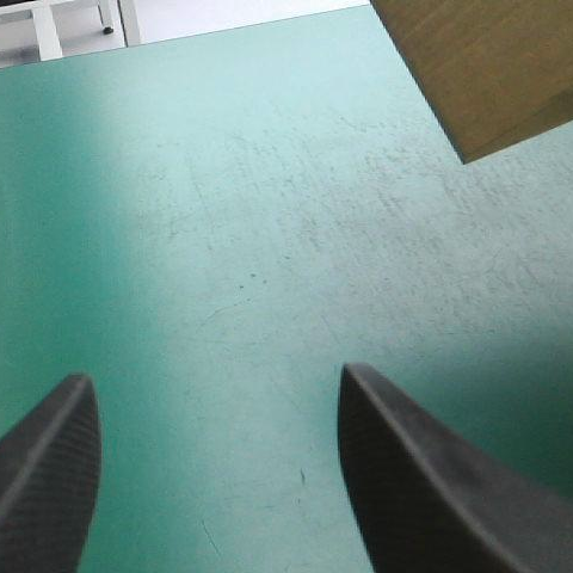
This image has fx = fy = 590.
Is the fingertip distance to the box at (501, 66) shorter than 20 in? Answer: Yes.
